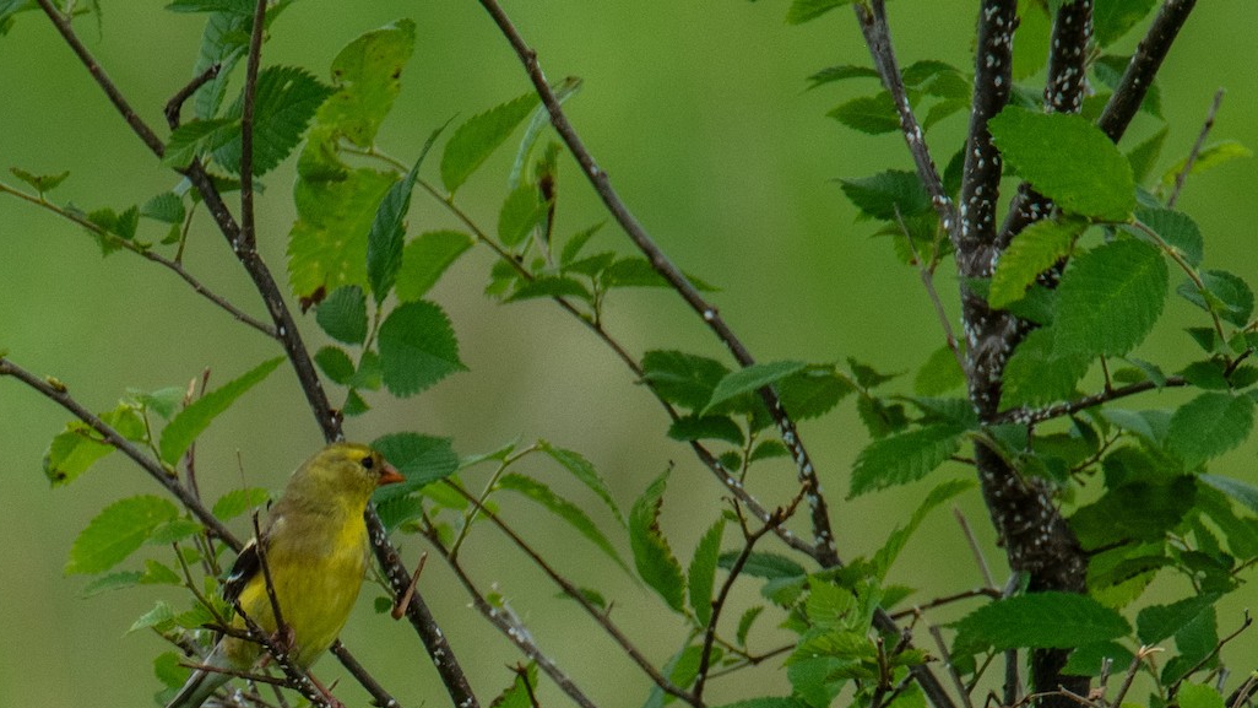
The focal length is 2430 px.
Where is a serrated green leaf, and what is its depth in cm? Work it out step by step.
Pixel: (391, 230)
Opposite edges: (375, 304), (435, 130)
Size in the image = √((435 - 375)² + (304 - 130)²) = 184 px
Real size ≈ 5.2 cm
Distance = focal length · real size / size in the image = 2430 · 5.2 / 184 = 68.7 cm
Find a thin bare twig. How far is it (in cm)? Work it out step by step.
Pixel: (1197, 147)
Opposite edges: (1169, 206), (1224, 88)
Size in the image = √((1224 - 1169)² + (206 - 88)²) = 130 px
Real size ≈ 4.3 cm
Distance = focal length · real size / size in the image = 2430 · 4.3 / 130 = 80.4 cm
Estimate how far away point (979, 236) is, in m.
0.744
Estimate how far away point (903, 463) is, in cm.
68.2
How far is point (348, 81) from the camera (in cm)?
73.7
